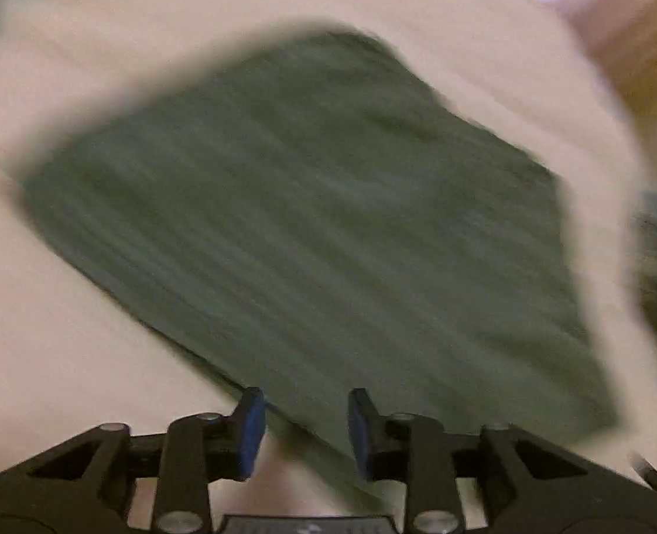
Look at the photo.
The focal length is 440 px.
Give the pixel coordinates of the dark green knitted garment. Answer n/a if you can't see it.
(x=316, y=246)
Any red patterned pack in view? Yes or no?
no
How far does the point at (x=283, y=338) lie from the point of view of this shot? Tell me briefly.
9.2 inches from the camera.
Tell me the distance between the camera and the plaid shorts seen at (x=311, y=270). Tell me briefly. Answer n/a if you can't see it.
n/a
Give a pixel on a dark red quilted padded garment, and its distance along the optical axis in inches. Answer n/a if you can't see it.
n/a
